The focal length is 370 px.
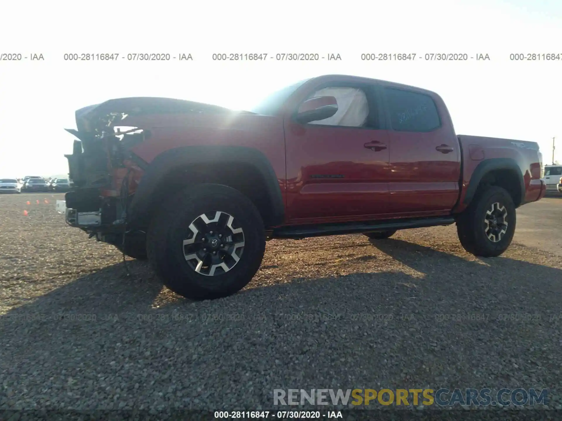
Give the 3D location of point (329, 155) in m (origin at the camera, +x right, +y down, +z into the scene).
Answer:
(0.47, -0.53, 3.54)

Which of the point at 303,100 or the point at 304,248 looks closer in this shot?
the point at 303,100

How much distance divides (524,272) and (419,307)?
6.47 ft

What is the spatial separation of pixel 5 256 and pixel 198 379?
416 cm

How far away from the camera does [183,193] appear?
9.64ft

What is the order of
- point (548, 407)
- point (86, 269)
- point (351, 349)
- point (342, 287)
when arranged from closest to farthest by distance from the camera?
point (548, 407)
point (351, 349)
point (342, 287)
point (86, 269)

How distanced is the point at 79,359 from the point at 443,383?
2.03m

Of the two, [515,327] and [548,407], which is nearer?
[548,407]

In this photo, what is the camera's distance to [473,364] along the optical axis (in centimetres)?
214

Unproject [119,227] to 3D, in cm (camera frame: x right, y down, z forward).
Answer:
(-126, 13, 287)

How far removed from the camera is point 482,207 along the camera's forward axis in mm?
4730

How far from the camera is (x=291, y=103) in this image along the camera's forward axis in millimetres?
3525

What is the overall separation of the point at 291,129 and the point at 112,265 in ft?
8.78

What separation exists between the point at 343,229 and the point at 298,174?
0.78 metres

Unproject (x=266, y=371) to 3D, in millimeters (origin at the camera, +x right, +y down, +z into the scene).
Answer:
(-79, 882, 2025)

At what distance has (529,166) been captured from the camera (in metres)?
5.20

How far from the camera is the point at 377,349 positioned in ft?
7.42

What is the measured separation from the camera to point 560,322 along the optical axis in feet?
9.00

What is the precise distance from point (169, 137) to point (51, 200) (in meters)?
19.9

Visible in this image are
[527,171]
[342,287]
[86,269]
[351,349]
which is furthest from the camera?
[527,171]

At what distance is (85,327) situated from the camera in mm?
2541

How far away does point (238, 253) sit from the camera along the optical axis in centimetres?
306
